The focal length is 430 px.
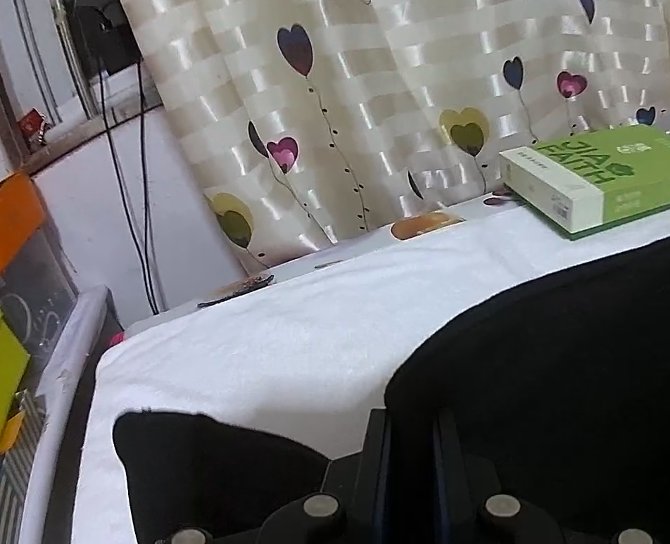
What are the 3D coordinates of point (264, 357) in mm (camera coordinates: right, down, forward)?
(-57, 67, 341)

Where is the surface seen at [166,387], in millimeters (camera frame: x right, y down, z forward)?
(-147, 94, 342)

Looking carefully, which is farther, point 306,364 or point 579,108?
point 579,108

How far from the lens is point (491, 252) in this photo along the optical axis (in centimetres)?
37.7

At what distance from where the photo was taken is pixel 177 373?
1.158 ft

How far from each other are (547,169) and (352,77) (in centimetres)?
22.3

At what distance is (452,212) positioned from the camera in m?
0.47

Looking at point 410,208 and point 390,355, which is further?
point 410,208

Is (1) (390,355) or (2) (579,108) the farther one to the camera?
(2) (579,108)

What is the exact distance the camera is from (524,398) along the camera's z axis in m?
0.12

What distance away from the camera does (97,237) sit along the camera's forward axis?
1.840 feet

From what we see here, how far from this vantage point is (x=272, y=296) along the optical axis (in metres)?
0.41

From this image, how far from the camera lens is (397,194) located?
51.0 centimetres

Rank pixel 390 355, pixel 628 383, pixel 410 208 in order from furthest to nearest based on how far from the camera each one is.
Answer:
1. pixel 410 208
2. pixel 390 355
3. pixel 628 383

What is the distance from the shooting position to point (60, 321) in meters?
0.52

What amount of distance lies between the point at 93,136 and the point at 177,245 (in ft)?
0.66

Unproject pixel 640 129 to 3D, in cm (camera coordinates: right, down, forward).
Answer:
(38.2, -19.8, 43.6)

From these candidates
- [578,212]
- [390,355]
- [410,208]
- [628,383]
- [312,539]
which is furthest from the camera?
[410,208]

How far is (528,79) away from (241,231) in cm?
41.7

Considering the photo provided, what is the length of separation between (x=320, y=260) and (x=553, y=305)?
0.33 m

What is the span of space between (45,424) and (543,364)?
467mm

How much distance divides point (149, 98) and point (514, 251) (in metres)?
0.47

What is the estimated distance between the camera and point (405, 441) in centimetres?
11.0
